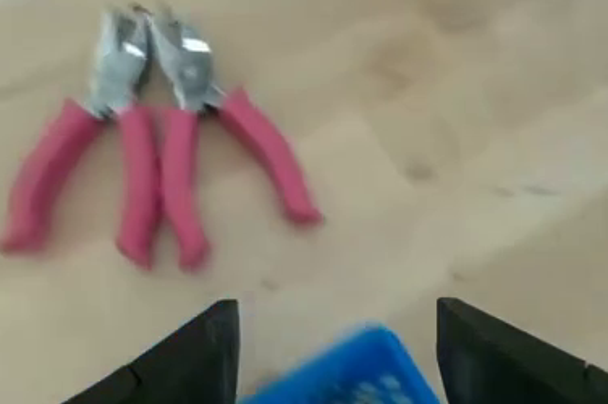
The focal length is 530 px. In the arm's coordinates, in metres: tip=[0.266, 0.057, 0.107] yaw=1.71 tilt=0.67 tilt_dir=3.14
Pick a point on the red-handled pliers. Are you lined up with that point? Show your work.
Red-handled pliers: pixel (181, 47)
Going straight down, the gripper lands at: (279, 356)
Error right in the picture ≈ -0.048 m
Error up in the picture ≈ 0.144 m
Picture right, in the arm's axes = (cos(yaw), sin(yaw)) = (cos(1.71), sin(1.71)) = (-0.139, 0.990)
Picture up, in the arm's axes = (-sin(yaw), cos(yaw)) = (-0.990, -0.139)
Move = error right × picture right + error up × picture up = -0.048 × (-0.139, 0.990) + 0.144 × (-0.990, -0.139) = (-0.136, -0.068) m
Target = tip + move = (0.266, 0.057) + (-0.136, -0.068) = (0.130, -0.011) m
Length of the move = √((-0.136)² + (-0.068)²) = 0.152 m
Lined up (within 0.02 m)? 0.152 ≥ 0.02, so no
